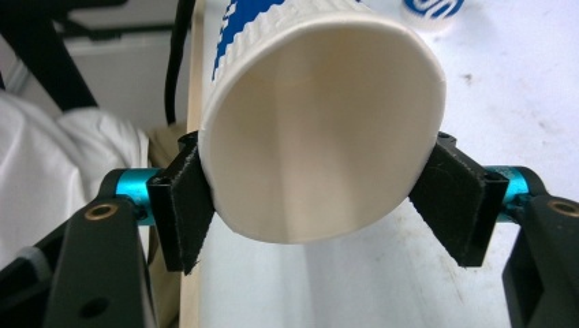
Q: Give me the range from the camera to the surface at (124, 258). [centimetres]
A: 5.5 cm.
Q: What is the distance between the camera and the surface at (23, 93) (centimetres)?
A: 117.6 cm.
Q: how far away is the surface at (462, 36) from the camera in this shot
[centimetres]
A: 32.2 cm.
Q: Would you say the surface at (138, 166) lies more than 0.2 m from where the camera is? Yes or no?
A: Yes.
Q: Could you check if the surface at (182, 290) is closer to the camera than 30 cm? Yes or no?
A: Yes.
